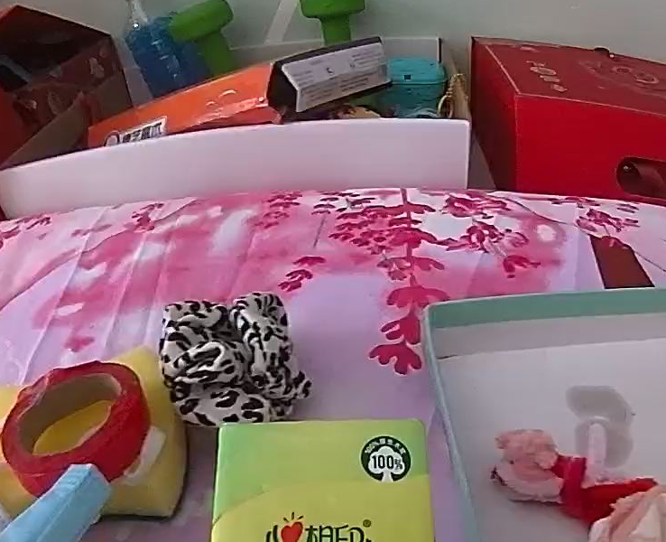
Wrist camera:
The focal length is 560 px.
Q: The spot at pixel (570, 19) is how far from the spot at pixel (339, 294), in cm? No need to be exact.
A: Best guess: 54 centimetres.
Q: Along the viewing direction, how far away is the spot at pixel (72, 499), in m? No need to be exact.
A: 0.14 metres, roughly.
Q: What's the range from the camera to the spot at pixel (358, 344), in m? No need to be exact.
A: 0.26 metres, roughly.
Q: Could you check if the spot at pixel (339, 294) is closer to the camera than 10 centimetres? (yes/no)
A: No
